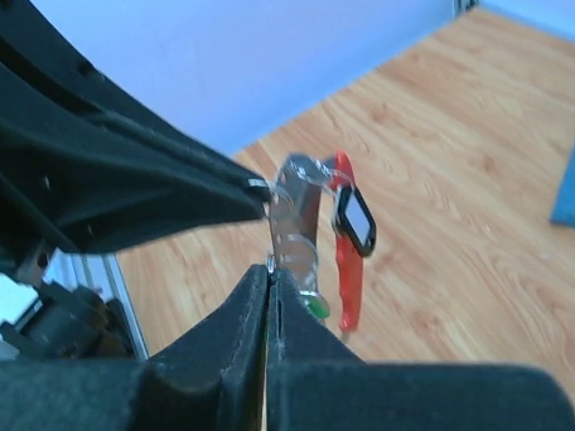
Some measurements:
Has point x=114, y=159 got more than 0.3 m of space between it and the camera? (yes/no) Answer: no
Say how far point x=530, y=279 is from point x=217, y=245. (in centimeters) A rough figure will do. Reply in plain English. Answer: The vector from point x=530, y=279 to point x=217, y=245 has a length of 37 cm.
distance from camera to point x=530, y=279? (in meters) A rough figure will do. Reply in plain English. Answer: Point x=530, y=279 is at a depth of 0.48 m.
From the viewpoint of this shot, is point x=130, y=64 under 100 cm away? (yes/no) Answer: yes
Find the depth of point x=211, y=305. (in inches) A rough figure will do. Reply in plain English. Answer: Seen from the camera, point x=211, y=305 lies at a depth of 23 in.
